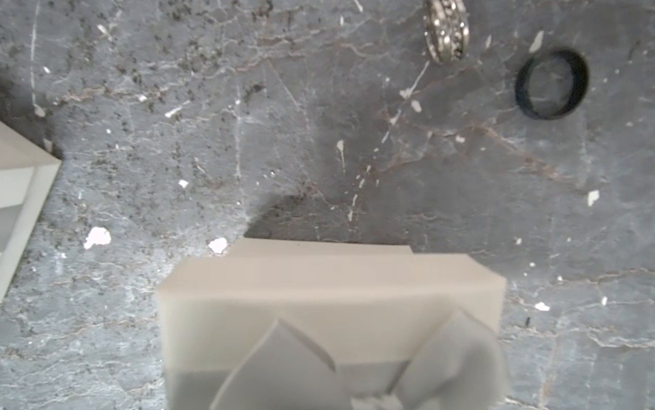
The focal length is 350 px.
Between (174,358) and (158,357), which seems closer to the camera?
(174,358)

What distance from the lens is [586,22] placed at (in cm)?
12.8

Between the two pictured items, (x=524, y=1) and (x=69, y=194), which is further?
(x=69, y=194)

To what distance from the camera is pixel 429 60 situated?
133 mm

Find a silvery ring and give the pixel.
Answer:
(446, 26)

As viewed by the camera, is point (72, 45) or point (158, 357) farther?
point (158, 357)

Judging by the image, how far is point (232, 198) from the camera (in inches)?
5.77

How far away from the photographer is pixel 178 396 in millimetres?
65

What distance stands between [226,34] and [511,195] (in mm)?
126

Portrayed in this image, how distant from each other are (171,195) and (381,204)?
0.287 feet

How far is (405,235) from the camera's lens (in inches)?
5.74

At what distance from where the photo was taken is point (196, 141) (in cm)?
14.3

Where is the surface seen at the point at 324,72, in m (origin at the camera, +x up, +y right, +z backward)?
(0.047, -0.001, -0.136)

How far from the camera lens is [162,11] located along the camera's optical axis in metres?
0.14

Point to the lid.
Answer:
(330, 325)

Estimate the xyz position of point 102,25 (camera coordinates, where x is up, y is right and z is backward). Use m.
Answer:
(0.062, -0.083, -0.137)

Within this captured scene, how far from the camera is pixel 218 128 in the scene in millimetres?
142

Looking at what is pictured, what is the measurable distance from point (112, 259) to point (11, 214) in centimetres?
3.7

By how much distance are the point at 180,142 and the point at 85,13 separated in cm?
5.3

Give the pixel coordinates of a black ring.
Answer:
(552,82)
